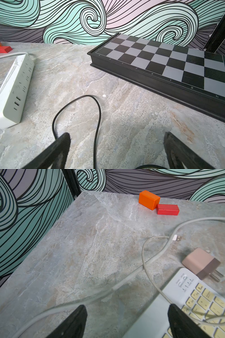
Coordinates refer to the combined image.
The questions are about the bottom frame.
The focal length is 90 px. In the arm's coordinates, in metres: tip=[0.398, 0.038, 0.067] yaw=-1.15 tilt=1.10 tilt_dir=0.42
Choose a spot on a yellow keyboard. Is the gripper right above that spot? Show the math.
Yellow keyboard: at (205, 308)
Going straight down, the gripper lands at: (127, 315)
Gap right in the picture ≈ 0.122 m
Gap up in the picture ≈ 0.009 m
Picture right, in the arm's axes = (cos(yaw), sin(yaw)) = (cos(-1.15), sin(-1.15)) = (0.408, -0.913)
Picture up, in the arm's axes = (-sin(yaw), cos(yaw)) = (0.913, 0.408)
Move = gap right × picture right + gap up × picture up = 0.122 × (0.408, -0.913) + 0.009 × (0.913, 0.408) = (0.058, -0.108) m
Goal = tip + move = (0.398, 0.038) + (0.058, -0.108) = (0.456, -0.070) m
Distance to move = √(0.058² + (-0.108)²) = 0.123 m
Lined up (within 0.02 m)? 0.123 ≥ 0.02, so no
